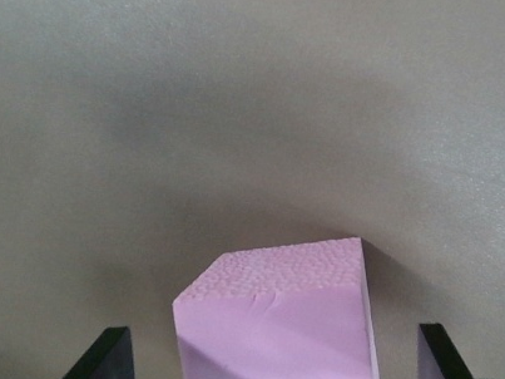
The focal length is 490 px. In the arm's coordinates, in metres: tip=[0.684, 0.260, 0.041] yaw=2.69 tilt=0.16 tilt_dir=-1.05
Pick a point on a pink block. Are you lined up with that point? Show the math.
Pink block: pixel (282, 355)
Spot straight below the gripper: (276, 331)
Error right in the image ~ 0.006 m
Error up in the image ~ 0.002 m
Image right, in the arm's axes = (cos(yaw), sin(yaw)) = (cos(2.69), sin(2.69)) = (-0.900, 0.436)
Image up, in the arm's axes = (-sin(yaw), cos(yaw)) = (-0.436, -0.900)
Move = error right * image right + error up * image up = 0.006 * (-0.900, 0.436) + 0.002 * (-0.436, -0.900) = (-0.006, 0.001) m
Goal = tip + move = (0.684, 0.260) + (-0.006, 0.001) = (0.678, 0.261) m
Distance to move = sqrt((-0.006)**2 + 0.001**2) = 0.006 m
Lined up (within 0.02 m)? 0.006 < 0.02, so yes
